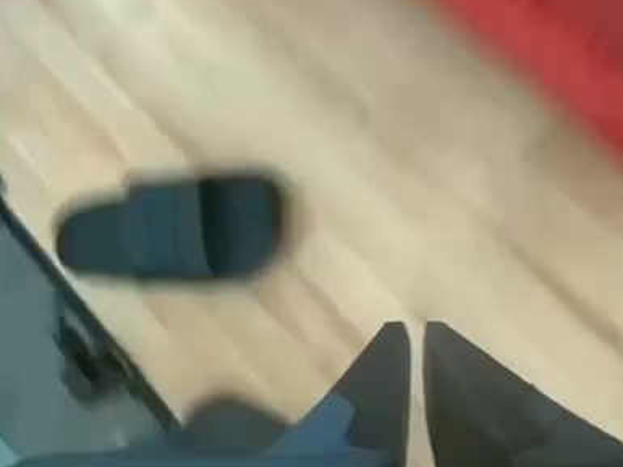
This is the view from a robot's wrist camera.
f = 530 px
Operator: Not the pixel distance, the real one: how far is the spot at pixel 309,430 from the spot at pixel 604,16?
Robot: I'd say 14.0 inches.
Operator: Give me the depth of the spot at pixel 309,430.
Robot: Depth: 2.5 inches.
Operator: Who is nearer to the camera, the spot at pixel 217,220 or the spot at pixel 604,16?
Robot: The spot at pixel 604,16 is the nearer one.
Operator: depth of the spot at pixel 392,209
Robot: About 15.7 inches.
